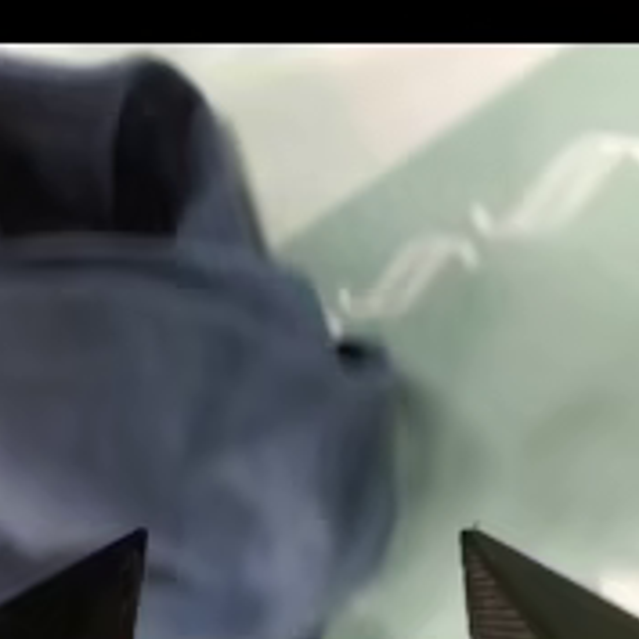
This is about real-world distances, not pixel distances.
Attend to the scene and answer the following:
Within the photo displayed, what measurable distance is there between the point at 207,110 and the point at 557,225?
0.087 meters

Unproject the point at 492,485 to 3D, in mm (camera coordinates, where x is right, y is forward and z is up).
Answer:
(40, 188, -38)

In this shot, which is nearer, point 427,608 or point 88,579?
point 88,579

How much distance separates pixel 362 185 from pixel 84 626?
10.6cm

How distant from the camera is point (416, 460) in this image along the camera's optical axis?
0.648ft

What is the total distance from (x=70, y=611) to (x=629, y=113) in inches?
5.20

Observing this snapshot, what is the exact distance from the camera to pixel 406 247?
181 millimetres

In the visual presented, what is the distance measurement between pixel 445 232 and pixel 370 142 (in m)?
0.025

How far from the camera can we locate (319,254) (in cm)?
19.5

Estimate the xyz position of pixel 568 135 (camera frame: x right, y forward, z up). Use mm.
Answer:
(46, 158, 34)

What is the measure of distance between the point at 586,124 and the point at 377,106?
0.043 m

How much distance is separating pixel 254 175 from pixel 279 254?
1.9 centimetres

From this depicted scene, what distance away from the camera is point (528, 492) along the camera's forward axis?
18.3 centimetres

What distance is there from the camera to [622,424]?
6.58 inches

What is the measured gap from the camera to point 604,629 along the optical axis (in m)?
0.137

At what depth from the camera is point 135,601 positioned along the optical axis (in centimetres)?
17.9

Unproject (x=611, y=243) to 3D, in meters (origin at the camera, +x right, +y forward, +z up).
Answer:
(0.055, 0.158, 0.014)

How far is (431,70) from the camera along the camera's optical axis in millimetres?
168

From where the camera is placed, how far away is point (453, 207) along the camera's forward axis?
173 mm
